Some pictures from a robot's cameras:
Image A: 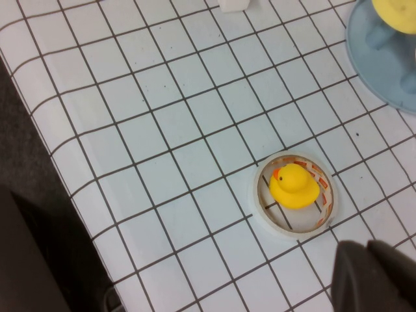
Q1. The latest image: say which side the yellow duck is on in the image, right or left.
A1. right

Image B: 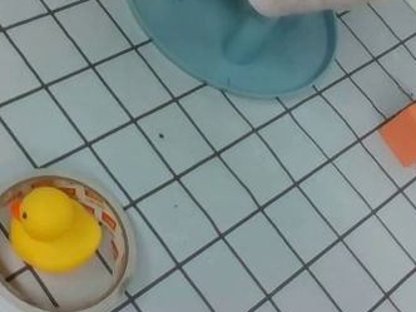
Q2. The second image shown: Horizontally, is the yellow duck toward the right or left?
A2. left

